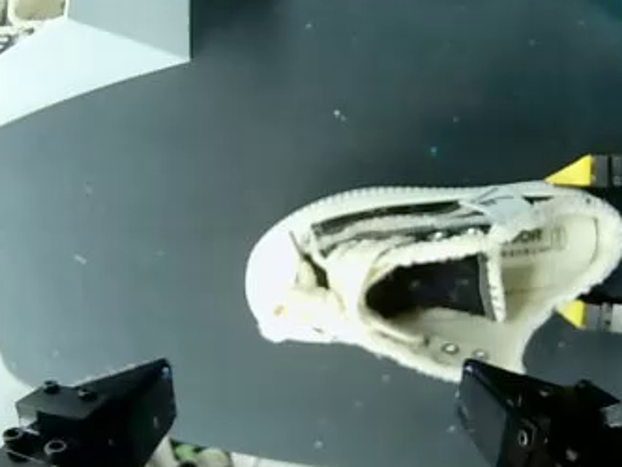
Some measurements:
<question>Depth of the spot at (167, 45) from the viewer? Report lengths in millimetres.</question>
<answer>264 millimetres</answer>
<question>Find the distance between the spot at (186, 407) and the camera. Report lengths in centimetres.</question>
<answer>37 centimetres</answer>
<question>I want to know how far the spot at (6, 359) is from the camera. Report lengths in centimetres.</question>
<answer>45 centimetres</answer>
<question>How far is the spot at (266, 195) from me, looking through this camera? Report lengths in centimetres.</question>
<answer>30 centimetres</answer>
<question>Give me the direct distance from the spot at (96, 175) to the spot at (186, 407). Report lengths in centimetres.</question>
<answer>25 centimetres</answer>
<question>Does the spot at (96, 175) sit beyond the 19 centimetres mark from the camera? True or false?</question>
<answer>True</answer>
